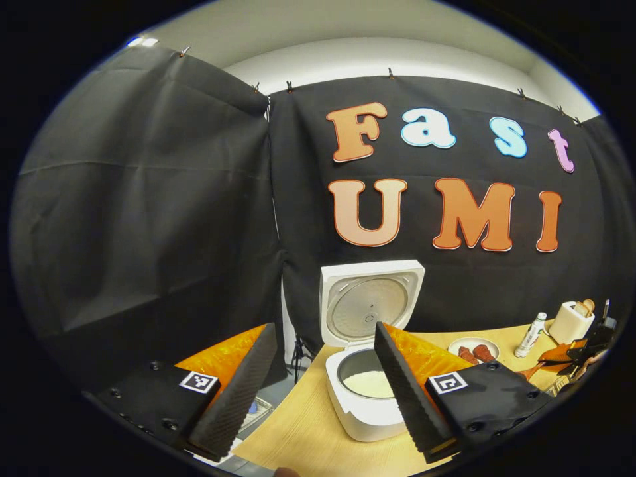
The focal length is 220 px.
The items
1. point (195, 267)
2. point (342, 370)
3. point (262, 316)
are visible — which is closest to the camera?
point (342, 370)

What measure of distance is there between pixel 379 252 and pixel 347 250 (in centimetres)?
13.8

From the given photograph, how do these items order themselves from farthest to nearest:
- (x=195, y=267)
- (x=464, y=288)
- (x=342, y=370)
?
(x=464, y=288), (x=195, y=267), (x=342, y=370)

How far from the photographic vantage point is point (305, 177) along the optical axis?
37.15 inches

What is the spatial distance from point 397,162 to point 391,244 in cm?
36.3

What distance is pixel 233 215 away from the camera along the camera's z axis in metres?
0.73

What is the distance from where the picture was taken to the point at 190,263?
1.766 feet

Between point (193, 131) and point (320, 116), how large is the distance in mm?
579

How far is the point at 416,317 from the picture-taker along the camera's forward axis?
762 millimetres

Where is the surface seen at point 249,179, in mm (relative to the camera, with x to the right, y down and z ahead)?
(-288, -280, 820)

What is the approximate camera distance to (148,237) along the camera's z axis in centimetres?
40.9

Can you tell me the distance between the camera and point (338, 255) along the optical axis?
0.91 m

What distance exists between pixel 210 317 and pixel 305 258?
0.55 m

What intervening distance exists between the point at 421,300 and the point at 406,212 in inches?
15.98

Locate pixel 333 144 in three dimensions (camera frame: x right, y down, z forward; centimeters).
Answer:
(6.5, -46.3, 83.8)

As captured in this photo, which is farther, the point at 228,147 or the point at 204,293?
the point at 228,147

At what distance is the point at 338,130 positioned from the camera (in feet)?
2.70

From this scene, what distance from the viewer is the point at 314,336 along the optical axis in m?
1.07

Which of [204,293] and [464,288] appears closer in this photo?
[204,293]

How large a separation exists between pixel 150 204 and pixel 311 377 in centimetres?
70.5

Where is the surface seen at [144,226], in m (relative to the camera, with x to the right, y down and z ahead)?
(-0.433, -0.034, 0.397)

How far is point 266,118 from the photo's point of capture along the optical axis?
942 mm

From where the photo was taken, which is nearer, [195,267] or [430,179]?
[195,267]
